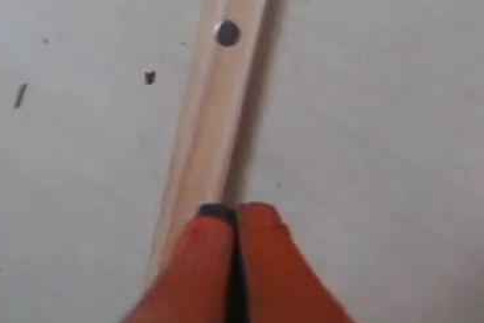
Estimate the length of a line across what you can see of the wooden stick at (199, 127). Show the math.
Real size ~ 1.7 cm
Edge pixels: (179, 123), (236, 136)
Size in pixels = sqrt((236 - 179)**2 + (136 - 123)**2) = 58 px
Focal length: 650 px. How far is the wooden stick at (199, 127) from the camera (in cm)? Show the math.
Distance from the camera = focal length * real size / size in pixels = 650 * 1.7 / 58 = 19.1 cm
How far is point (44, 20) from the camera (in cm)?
19.2
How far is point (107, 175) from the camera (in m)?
0.193
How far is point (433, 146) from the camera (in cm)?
18.5
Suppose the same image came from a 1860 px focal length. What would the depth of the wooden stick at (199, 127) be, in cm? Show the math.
Distance from the camera = focal length * real size / size in pixels = 1860 * 1.7 / 58 = 54.5 cm
